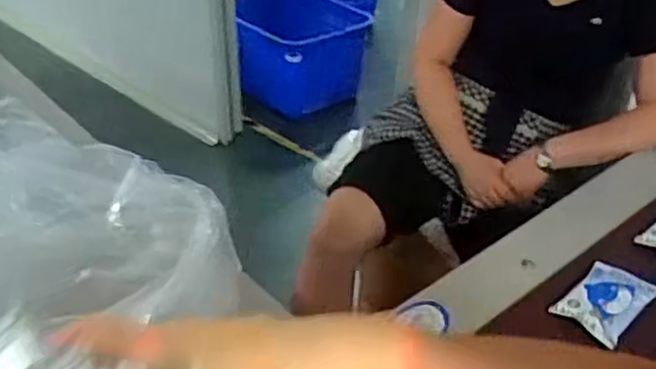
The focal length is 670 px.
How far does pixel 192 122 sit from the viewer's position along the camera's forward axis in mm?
2858

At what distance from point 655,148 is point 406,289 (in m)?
0.58

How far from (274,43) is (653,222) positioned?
215.4cm

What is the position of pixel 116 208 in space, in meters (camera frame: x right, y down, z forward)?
(-0.320, 0.037, 1.009)

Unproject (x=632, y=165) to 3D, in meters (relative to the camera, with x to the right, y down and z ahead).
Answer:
(0.504, -0.031, 1.112)

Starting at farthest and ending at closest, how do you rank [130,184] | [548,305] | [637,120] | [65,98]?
[65,98], [637,120], [130,184], [548,305]

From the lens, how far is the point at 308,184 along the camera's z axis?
2.47 metres

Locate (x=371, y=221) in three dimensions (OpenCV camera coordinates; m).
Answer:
(0.090, 0.077, 1.392)

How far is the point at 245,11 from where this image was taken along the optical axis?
285.1 centimetres

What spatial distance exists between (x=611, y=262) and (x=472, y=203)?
1.444 ft

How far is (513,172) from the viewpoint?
130.0cm

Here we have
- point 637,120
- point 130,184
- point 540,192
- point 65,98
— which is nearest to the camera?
point 130,184

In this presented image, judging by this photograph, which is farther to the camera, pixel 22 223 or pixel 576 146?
pixel 576 146

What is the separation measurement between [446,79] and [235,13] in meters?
1.58

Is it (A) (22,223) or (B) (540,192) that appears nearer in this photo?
(A) (22,223)

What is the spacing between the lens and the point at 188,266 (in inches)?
36.79

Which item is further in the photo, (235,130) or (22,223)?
(235,130)

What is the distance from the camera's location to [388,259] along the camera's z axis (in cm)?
144.0

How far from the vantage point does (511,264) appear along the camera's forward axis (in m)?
0.94

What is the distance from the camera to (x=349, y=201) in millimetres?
1372

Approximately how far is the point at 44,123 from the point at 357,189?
0.66 m

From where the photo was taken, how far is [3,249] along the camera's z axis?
102.7cm

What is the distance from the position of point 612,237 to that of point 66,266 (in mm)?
832
